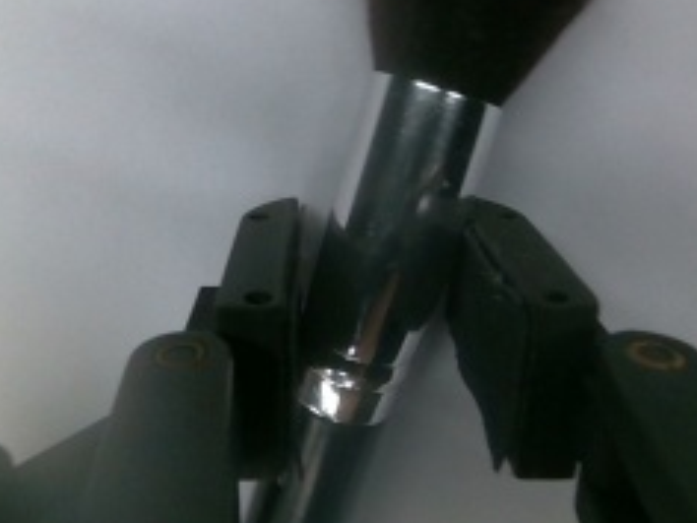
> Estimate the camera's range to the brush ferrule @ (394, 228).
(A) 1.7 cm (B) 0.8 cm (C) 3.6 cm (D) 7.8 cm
(D) 7.8 cm
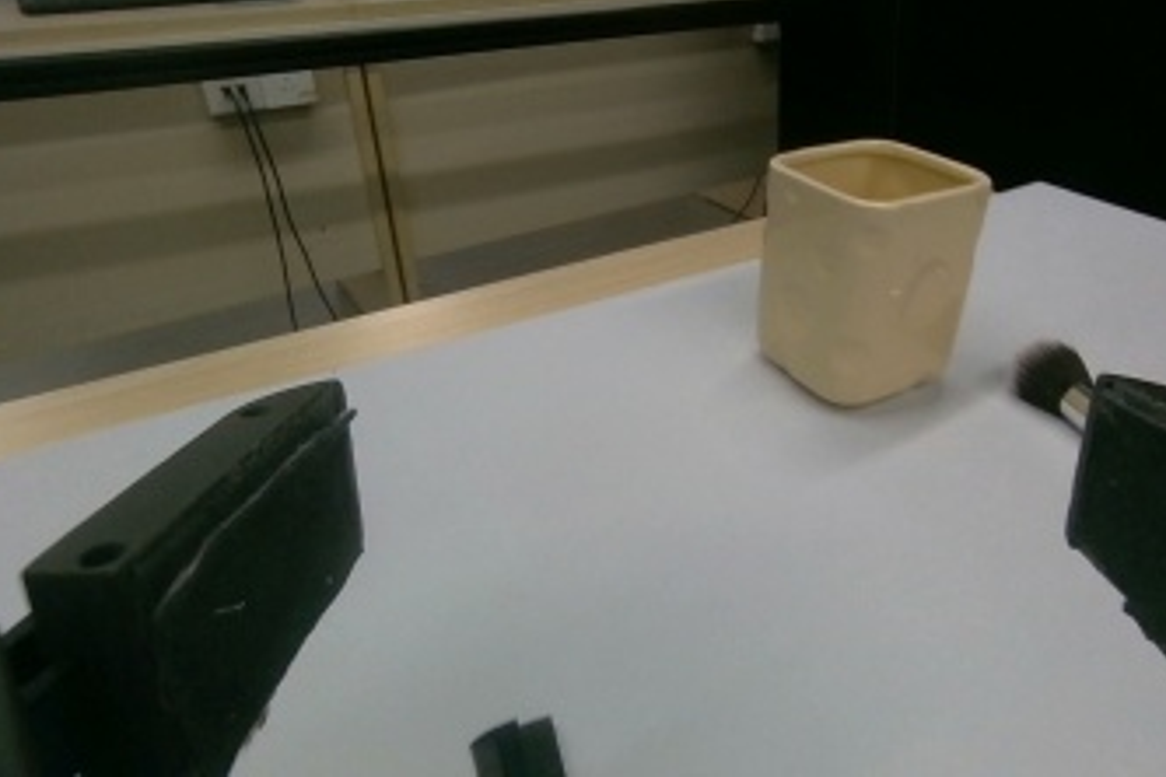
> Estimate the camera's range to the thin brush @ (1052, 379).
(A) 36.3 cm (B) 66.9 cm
(A) 36.3 cm
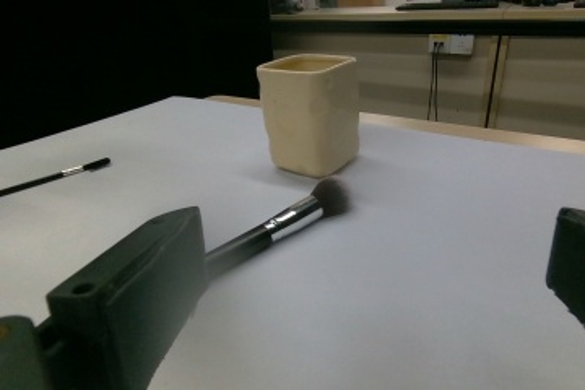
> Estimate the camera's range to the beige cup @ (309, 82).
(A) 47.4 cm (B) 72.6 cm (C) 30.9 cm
(C) 30.9 cm
